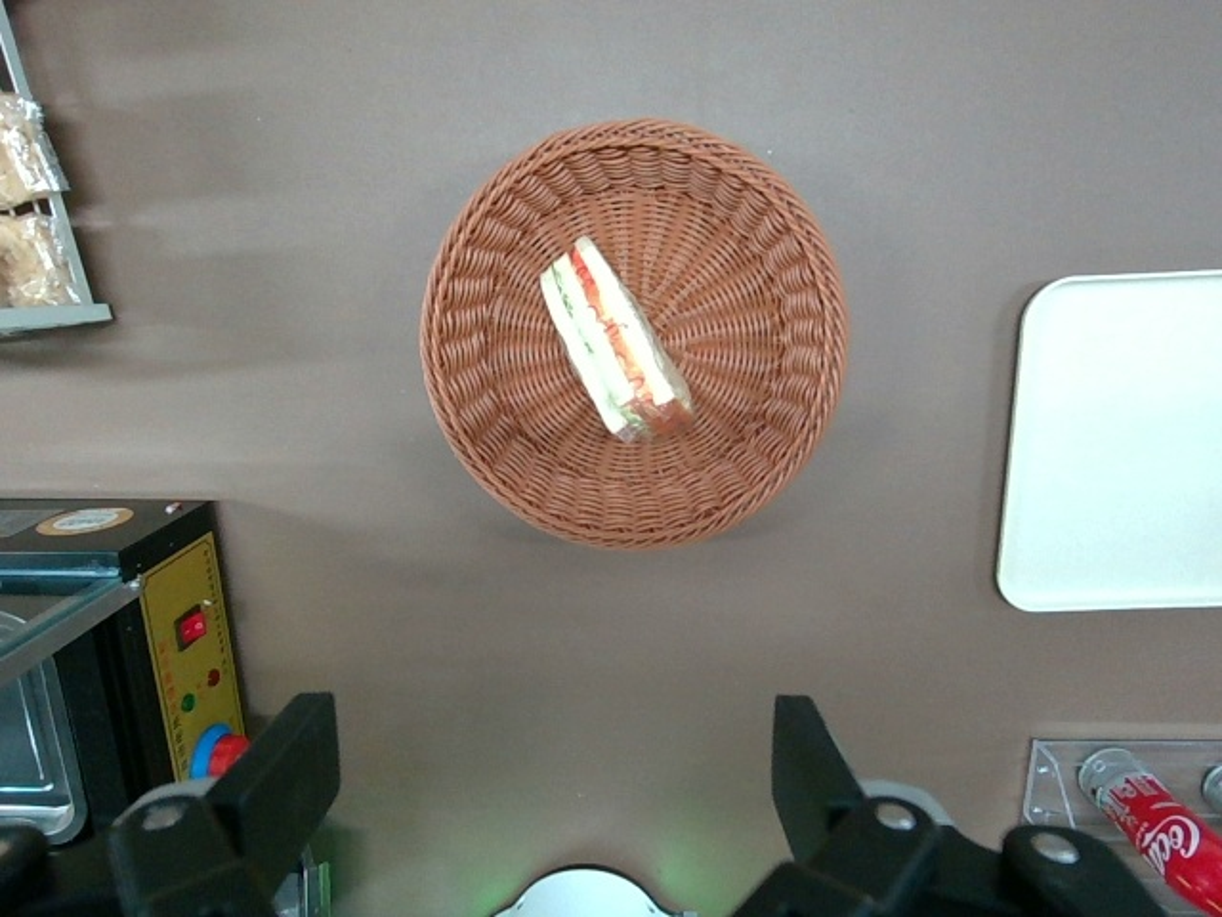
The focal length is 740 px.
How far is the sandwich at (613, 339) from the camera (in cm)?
48.2
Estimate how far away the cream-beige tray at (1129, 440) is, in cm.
59.2
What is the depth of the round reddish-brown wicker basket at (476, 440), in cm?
50.2
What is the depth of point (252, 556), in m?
0.62
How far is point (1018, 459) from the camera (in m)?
0.57
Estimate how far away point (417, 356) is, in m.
0.57
